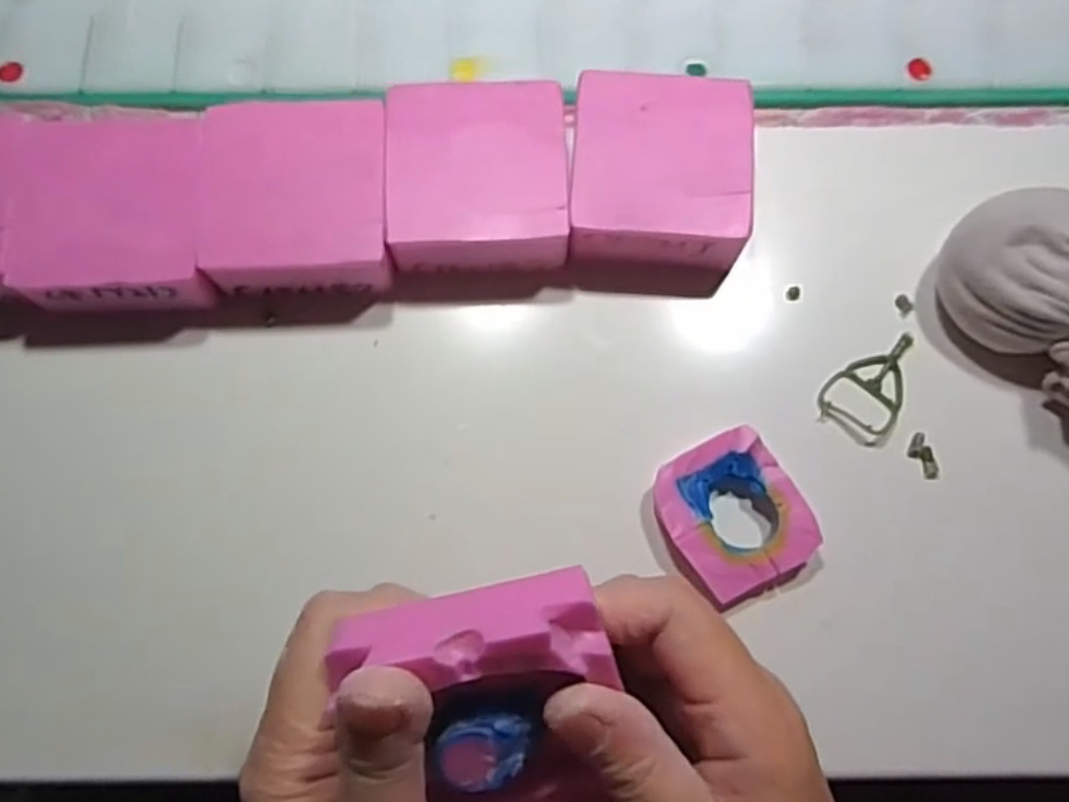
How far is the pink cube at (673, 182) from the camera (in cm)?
31.7
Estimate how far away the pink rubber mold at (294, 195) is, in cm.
31.4
